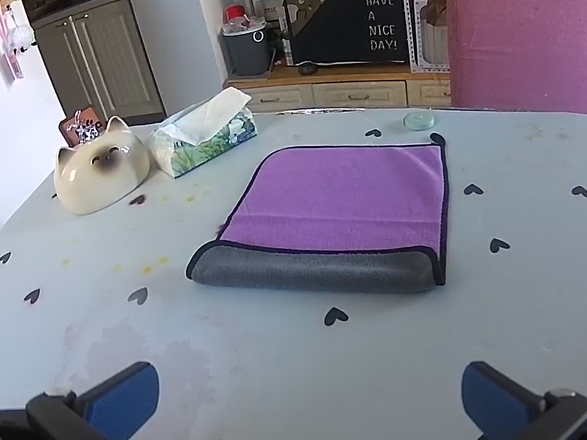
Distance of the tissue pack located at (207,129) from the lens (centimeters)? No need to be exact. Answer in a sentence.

The distance between the lens and the tissue pack located at (207,129) is 77cm.

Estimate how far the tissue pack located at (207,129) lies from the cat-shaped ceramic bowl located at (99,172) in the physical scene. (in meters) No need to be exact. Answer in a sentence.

A string stretched from the cat-shaped ceramic bowl located at (99,172) to the tissue pack located at (207,129) would measure 0.20m.

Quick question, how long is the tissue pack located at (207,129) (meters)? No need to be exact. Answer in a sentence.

A ruler laid along the tissue pack located at (207,129) would read about 0.18m.

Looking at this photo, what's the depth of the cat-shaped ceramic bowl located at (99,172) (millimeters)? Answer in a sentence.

The range from the camera to the cat-shaped ceramic bowl located at (99,172) is 710mm.

